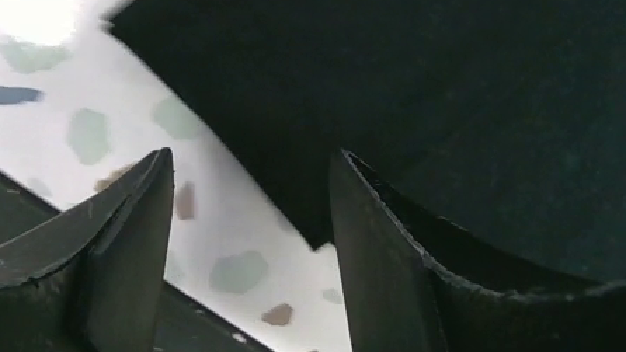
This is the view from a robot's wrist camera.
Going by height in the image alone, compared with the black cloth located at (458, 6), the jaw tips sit lower.
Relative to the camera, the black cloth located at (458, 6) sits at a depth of 17.8 cm.
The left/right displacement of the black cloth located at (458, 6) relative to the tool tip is 6.7 cm to the right.
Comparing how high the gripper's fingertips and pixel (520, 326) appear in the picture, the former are higher.
